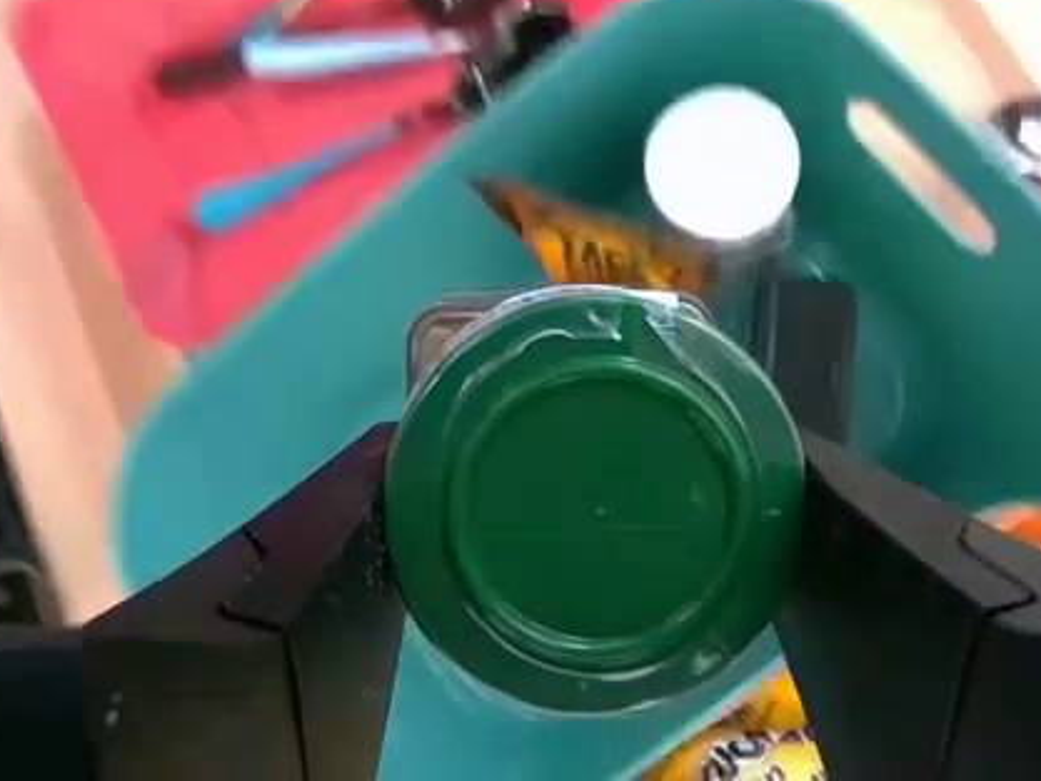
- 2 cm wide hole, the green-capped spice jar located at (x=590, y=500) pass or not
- no
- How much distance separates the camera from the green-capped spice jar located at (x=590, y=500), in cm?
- 8.2 cm
